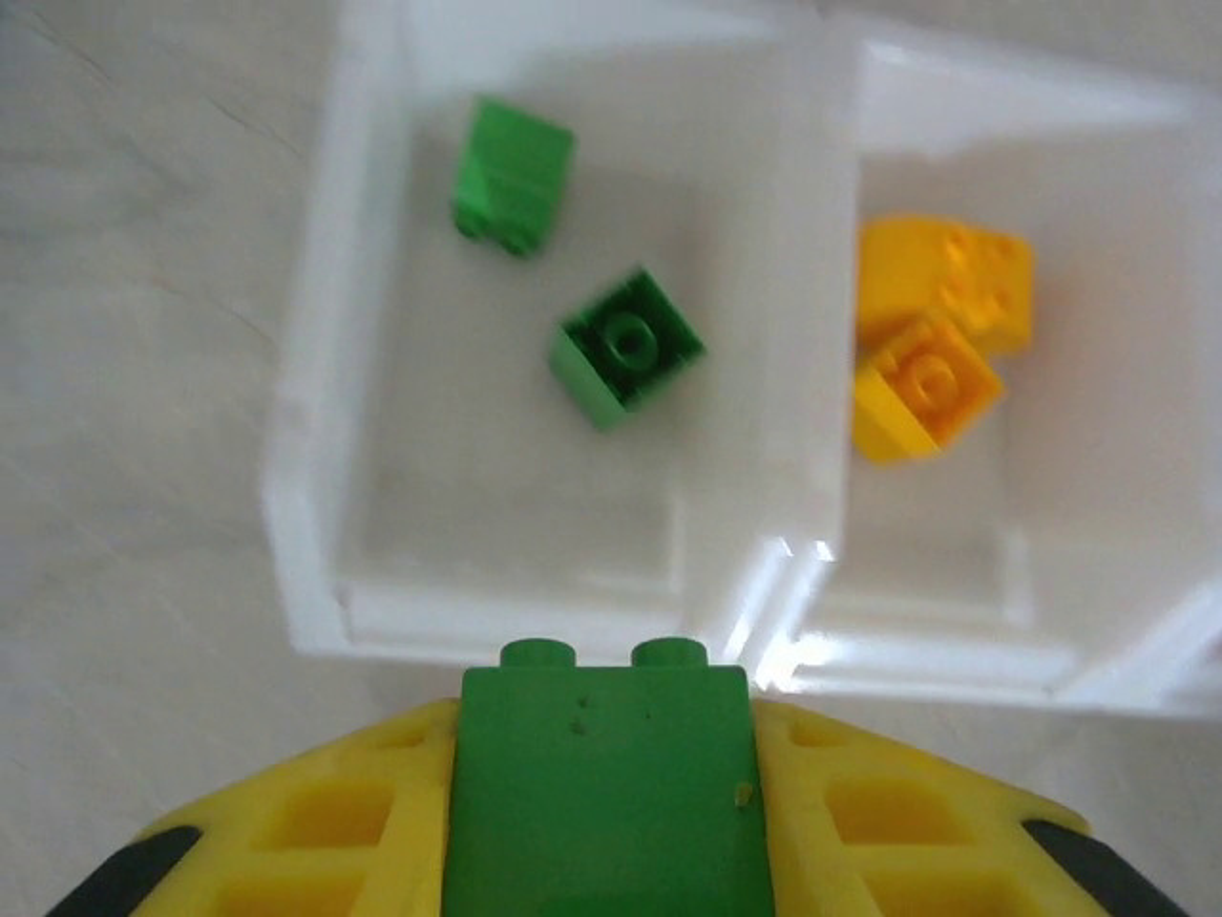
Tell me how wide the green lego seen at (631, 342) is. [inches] ~1.2 inches
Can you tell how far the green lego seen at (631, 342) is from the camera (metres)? ~0.216 metres
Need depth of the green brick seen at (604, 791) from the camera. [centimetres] ~7.4 centimetres
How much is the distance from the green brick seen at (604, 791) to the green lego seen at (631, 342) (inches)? ~6.2 inches
